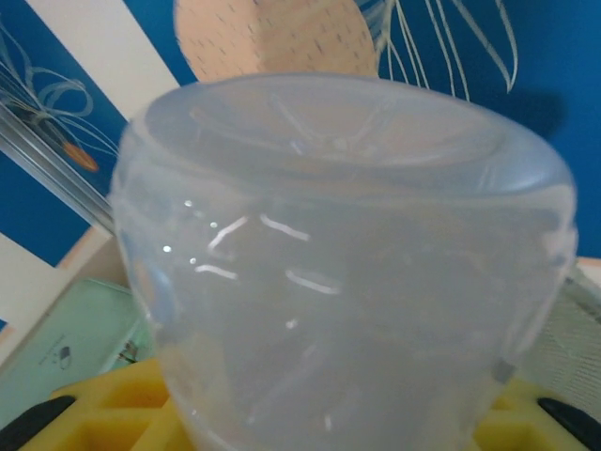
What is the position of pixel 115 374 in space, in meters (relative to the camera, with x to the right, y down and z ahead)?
(-0.036, 0.029, 0.072)

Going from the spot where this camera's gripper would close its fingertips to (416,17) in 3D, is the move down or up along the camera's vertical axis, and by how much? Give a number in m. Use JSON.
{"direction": "up", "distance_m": 0.160}

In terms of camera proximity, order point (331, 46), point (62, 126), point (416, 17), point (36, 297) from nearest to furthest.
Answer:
point (416, 17) < point (331, 46) < point (62, 126) < point (36, 297)

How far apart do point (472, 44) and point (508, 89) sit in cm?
3.9

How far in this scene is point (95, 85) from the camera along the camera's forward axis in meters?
0.41

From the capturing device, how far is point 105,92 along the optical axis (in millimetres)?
413

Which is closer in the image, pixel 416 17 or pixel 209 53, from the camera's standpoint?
pixel 416 17

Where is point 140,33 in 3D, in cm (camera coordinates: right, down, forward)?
(-13.9, -16.9, 32.1)

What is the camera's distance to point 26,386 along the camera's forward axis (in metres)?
0.54

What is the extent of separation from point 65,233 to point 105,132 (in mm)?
279

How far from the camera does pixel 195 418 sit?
2.37 inches

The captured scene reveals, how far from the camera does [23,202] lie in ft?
1.98

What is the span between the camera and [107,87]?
0.41 metres

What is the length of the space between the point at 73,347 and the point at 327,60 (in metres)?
0.56

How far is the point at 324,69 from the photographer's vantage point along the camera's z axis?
276mm

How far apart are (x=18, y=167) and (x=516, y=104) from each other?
0.69 m

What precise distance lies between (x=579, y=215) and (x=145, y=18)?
38.8 centimetres

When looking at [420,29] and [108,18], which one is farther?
[108,18]

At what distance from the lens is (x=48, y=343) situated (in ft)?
1.93

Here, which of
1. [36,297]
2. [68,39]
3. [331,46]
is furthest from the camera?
[36,297]

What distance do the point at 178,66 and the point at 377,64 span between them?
0.606 ft

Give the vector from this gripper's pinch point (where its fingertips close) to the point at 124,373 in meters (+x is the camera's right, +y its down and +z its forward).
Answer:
(-0.036, -0.004, -0.022)

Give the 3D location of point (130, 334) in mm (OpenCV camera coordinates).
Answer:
(-246, 160, 536)

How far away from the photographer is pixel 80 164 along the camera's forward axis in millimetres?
603

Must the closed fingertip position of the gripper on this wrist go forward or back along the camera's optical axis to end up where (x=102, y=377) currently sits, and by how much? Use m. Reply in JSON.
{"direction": "back", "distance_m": 0.023}

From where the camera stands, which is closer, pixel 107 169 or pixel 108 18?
pixel 108 18

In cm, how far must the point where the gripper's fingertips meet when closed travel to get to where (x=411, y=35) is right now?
21.8
